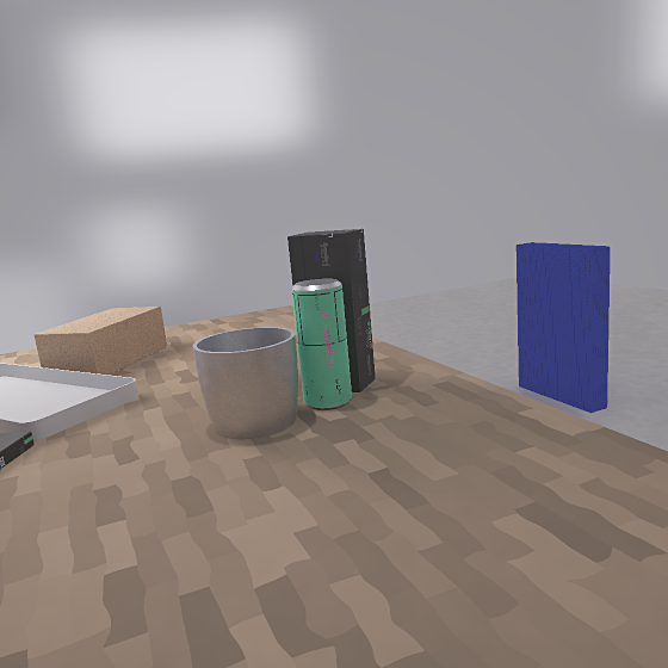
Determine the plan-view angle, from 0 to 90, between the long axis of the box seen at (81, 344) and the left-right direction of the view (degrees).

74

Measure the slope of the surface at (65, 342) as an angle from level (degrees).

90

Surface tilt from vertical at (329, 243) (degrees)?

0

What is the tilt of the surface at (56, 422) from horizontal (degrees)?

90

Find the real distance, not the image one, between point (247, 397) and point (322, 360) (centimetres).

9.5

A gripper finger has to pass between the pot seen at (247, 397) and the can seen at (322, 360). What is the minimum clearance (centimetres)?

0.8

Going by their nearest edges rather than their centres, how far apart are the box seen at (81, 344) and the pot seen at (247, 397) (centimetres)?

27.3

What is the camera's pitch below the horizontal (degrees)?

13

